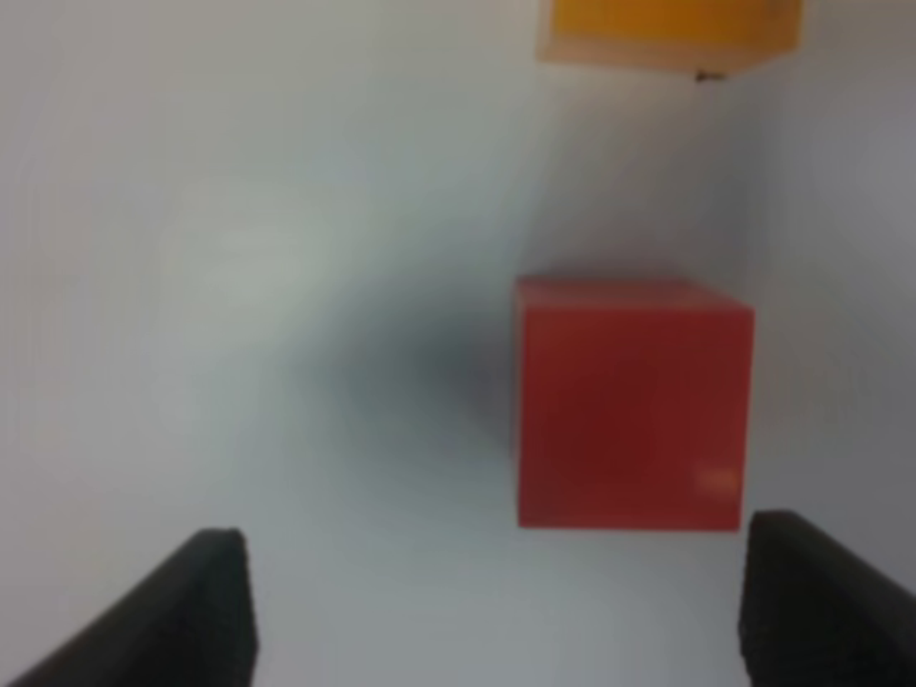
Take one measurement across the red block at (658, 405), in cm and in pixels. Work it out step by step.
Real span ≈ 3.8 cm
Edge pixels: (522, 402), (749, 407)
Apparent span = √((749 - 522)² + (407 - 402)²) = 227 px
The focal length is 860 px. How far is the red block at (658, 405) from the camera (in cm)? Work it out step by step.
Distance from the camera = focal length · real span / apparent span = 860 · 3.8 / 227 = 14.4 cm
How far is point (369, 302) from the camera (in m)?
0.181
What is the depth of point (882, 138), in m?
0.174
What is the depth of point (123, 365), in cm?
18.3
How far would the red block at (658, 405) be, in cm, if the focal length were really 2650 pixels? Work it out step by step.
Distance from the camera = focal length · real span / apparent span = 2650 · 3.8 / 227 = 44.4 cm
